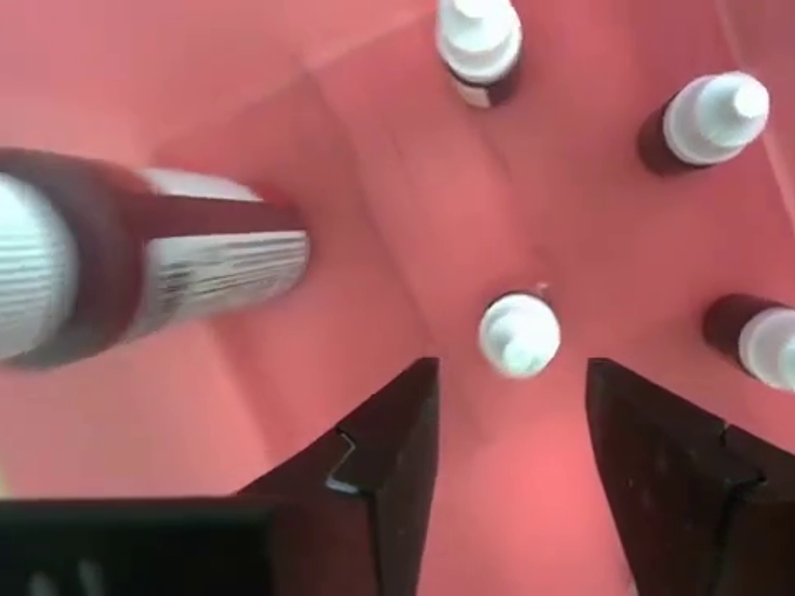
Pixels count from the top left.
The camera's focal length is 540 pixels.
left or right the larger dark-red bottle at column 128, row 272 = left
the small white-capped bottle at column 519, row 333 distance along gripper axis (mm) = 7
